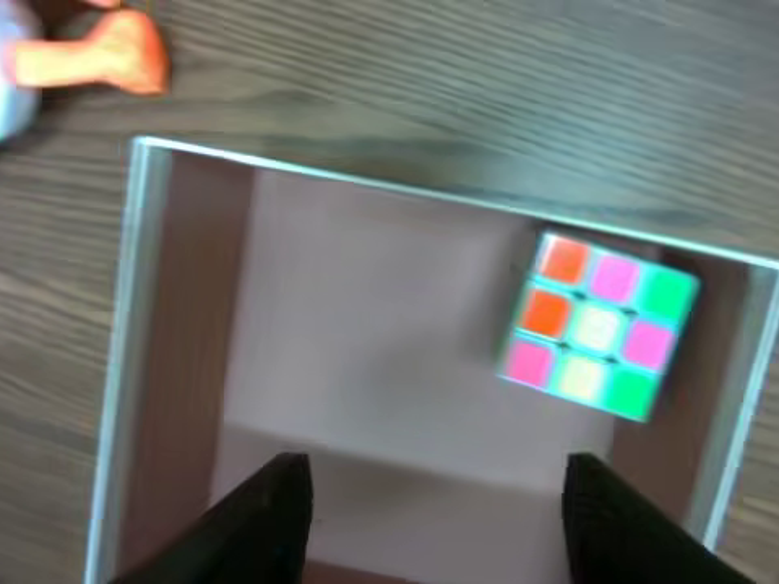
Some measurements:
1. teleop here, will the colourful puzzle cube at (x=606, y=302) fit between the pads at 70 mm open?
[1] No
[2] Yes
2
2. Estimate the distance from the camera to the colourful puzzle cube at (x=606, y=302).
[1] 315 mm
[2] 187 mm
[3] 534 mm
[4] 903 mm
2
